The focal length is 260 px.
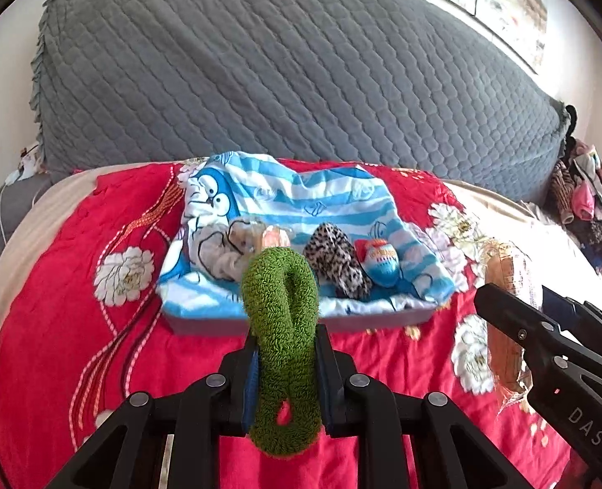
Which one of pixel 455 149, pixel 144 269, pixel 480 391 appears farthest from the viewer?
pixel 455 149

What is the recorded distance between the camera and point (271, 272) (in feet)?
0.363

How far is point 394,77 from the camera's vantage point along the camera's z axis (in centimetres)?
53.3

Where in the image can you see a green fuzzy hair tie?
(282, 332)

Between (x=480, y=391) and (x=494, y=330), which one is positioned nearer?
(x=494, y=330)

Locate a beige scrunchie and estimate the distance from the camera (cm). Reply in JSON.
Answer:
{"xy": [220, 255], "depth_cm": 27.3}

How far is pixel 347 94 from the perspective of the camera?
0.550 m

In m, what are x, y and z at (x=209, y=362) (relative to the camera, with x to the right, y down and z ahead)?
(-0.091, 0.117, 0.225)

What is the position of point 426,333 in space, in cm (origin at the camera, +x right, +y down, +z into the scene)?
(15.3, 10.4, 26.9)

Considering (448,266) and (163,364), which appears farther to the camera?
(448,266)

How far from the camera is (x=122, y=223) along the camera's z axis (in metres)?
0.323

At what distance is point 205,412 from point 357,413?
0.046 metres

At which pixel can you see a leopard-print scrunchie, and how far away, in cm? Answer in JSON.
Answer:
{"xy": [335, 259], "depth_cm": 28.5}

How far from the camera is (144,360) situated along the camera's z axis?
0.206 meters

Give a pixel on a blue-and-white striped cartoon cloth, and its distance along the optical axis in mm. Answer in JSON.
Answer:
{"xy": [316, 201], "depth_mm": 383}

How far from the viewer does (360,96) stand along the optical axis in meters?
0.558

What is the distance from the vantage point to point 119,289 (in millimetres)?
250

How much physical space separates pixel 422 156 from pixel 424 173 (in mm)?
123

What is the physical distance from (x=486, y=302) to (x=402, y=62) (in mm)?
674

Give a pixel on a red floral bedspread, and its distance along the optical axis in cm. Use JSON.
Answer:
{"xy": [69, 280], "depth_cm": 23.3}

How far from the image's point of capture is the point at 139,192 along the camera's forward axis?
386mm

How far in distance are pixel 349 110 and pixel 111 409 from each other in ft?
2.348
